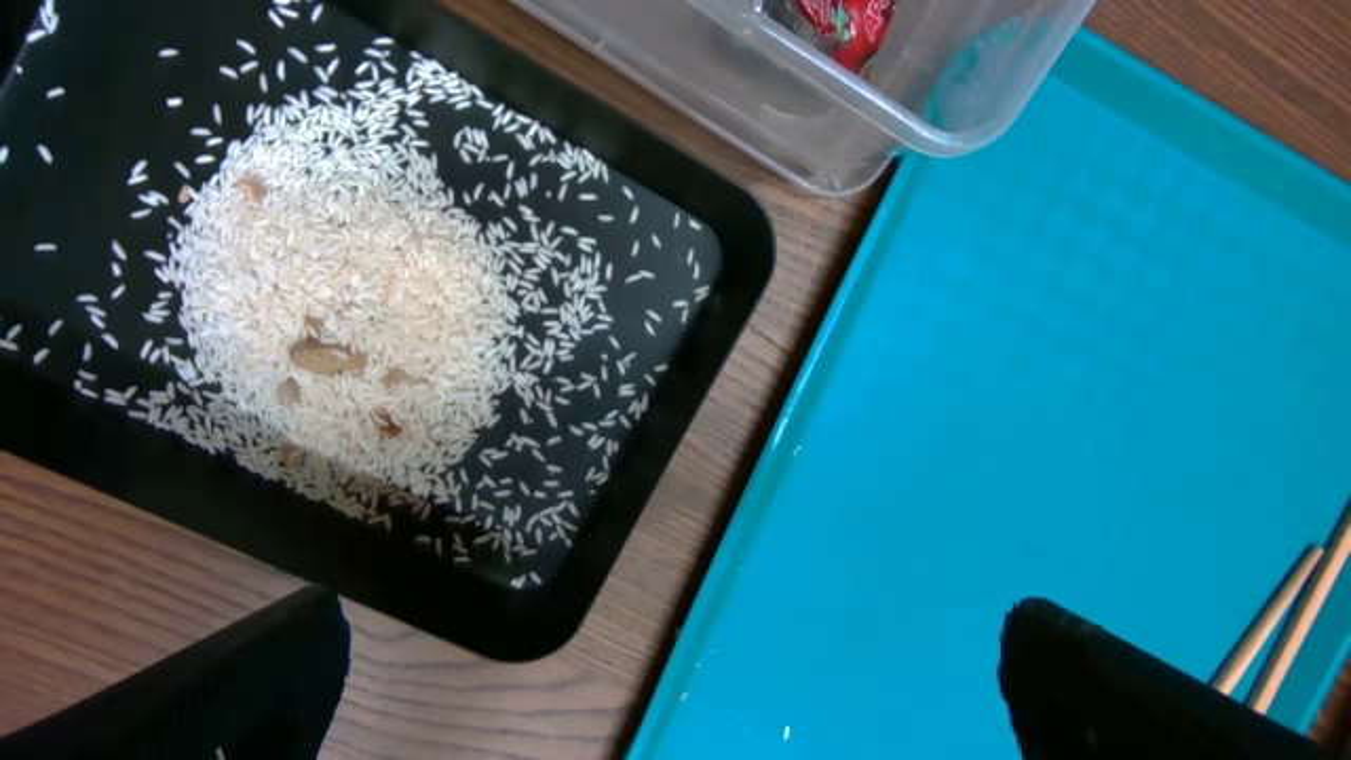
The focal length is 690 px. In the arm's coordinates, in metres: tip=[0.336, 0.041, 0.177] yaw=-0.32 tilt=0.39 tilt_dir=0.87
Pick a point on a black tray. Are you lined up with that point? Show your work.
Black tray: at (106, 127)
Where the gripper would land: (607, 422)
Gap right in the image ≈ -0.174 m
Gap up in the image ≈ 0.105 m
Image right, in the arm's axes = (cos(yaw), sin(yaw)) = (cos(-0.32), sin(-0.32)) = (0.949, -0.315)
Image up, in the arm's axes = (-sin(yaw), cos(yaw)) = (0.315, 0.949)
Move = gap right × image right + gap up × image up = -0.174 × (0.949, -0.315) + 0.105 × (0.315, 0.949) = (-0.132, 0.154) m
Goal = tip + move = (0.336, 0.041) + (-0.132, 0.154) = (0.204, 0.195) m
Distance to move = √((-0.132)² + 0.154²) = 0.203 m
Lined up (within 0.02 m)? 0.203 ≥ 0.02, so no
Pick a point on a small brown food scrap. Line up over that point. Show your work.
Small brown food scrap: at (321, 357)
Where the gripper would land: (607, 422)
Gap right in the image ≈ -0.105 m
Gap up in the image ≈ 0.025 m
Image right, in the arm's axes = (cos(yaw), sin(yaw)) = (cos(-0.32), sin(-0.32)) = (0.949, -0.315)
Image up, in the arm's axes = (-sin(yaw), cos(yaw)) = (0.315, 0.949)
Move = gap right × image right + gap up × image up = -0.105 × (0.949, -0.315) + 0.025 × (0.315, 0.949) = (-0.092, 0.057) m
Goal = tip + move = (0.336, 0.041) + (-0.092, 0.057) = (0.244, 0.098) m
Distance to move = √((-0.092)² + 0.057²) = 0.108 m
Already lined up (within 0.02 m)? 0.108 ≥ 0.02, so no
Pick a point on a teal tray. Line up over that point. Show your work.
Teal tray: at (1062, 435)
Where the gripper would land: (607, 422)
Gap right in the image ≈ 0.200 m
Gap up in the image ≈ -0.008 m
Image right, in the arm's axes = (cos(yaw), sin(yaw)) = (cos(-0.32), sin(-0.32)) = (0.949, -0.315)
Image up, in the arm's axes = (-sin(yaw), cos(yaw)) = (0.315, 0.949)
Move = gap right × image right + gap up × image up = 0.200 × (0.949, -0.315) + (-0.008) × (0.315, 0.949) = (0.187, -0.071) m
Goal = tip + move = (0.336, 0.041) + (0.187, -0.071) = (0.523, -0.030) m
Distance to move = √(0.187² + (-0.071)²) = 0.200 m
Already lined up (within 0.02 m)? 0.200 ≥ 0.02, so no
